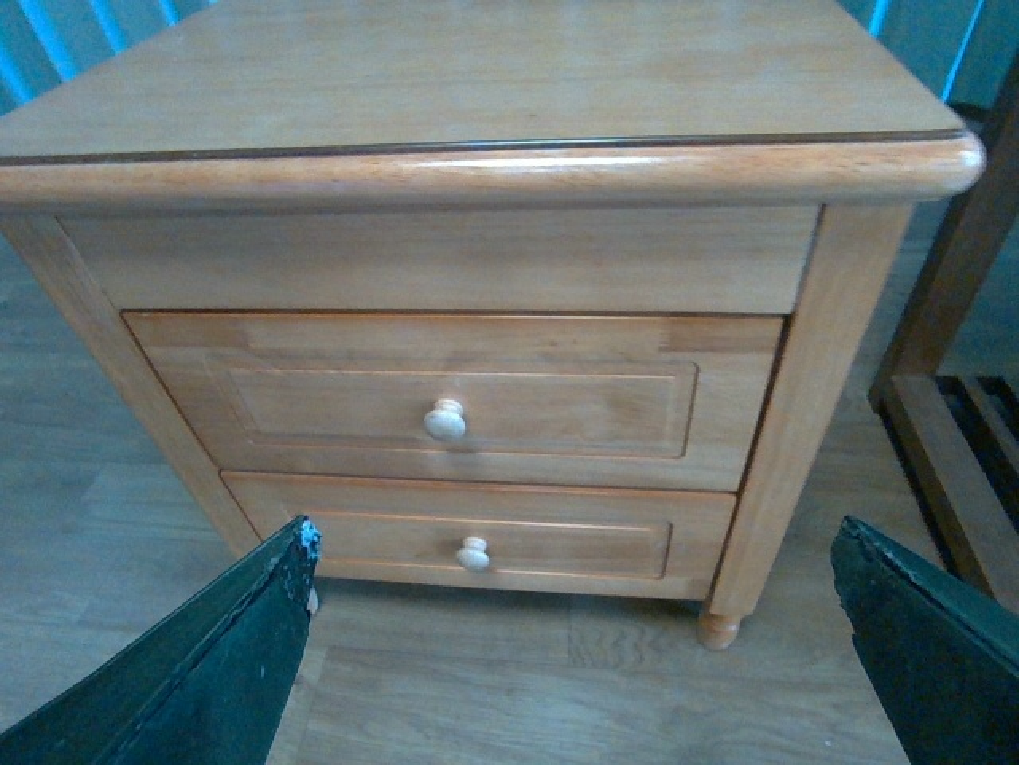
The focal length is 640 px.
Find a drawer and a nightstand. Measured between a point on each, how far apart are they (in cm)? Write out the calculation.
Drawer: at (319, 408), depth ≈ 40.5 cm
Nightstand: at (478, 80), depth ≈ 33.0 cm
Difference in the image plane ≈ 20.4 cm
Depth difference = 40.5 − 33.0 = 7.5 cm
Total distance = √(difference in the image plane² + depth difference²) = √(20.4² + 7.5²) = 21.7 cm
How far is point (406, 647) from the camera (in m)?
0.635
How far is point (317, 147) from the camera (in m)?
0.278
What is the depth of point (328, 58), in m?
0.385
